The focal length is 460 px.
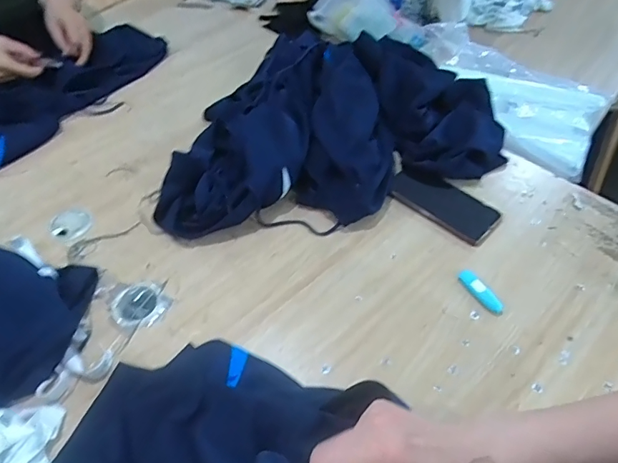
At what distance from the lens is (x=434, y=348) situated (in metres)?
0.561

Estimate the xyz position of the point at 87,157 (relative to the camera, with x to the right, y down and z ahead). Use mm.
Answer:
(-371, -124, 777)

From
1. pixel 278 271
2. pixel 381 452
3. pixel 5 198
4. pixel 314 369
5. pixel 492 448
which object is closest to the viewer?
pixel 381 452

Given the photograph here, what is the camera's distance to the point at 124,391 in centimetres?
51.4

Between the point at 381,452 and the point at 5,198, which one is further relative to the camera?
the point at 5,198

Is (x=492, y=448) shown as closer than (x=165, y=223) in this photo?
Yes

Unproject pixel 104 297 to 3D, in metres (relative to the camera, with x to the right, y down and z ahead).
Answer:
(-0.273, 0.088, 0.620)

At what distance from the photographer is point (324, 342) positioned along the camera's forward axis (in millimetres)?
566

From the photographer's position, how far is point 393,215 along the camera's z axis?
69.4cm

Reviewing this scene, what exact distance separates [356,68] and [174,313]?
0.463 m

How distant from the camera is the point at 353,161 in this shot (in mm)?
667

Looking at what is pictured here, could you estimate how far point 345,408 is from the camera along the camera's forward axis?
45.8 cm

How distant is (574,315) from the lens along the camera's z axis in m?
0.578

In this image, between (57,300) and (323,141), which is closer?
(57,300)

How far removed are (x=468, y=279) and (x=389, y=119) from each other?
29.7 centimetres

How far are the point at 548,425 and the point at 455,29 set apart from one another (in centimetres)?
77.4

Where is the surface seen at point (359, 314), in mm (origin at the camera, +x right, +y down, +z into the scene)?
(64, 106, 591)

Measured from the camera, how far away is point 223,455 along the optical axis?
425 millimetres

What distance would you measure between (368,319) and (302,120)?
322 mm

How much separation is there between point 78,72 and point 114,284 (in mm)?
458

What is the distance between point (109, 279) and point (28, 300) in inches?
4.26

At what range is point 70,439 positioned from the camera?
501 millimetres

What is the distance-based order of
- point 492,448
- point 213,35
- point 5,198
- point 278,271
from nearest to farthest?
point 492,448 → point 278,271 → point 5,198 → point 213,35
